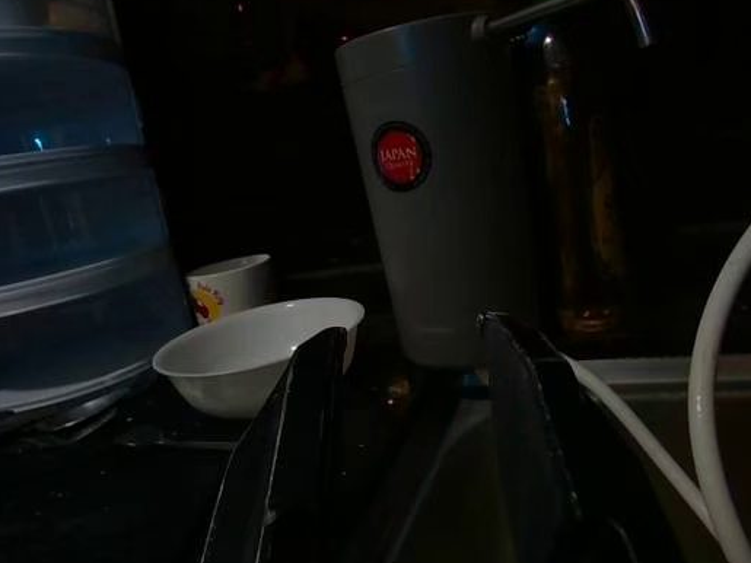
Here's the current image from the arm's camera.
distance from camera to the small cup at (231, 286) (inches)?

22.4 inches

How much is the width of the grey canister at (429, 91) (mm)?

112 millimetres

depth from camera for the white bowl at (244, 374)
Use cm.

37.6 centimetres

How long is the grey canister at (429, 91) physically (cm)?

20.8 centimetres

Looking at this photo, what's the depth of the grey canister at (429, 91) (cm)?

39.5 centimetres

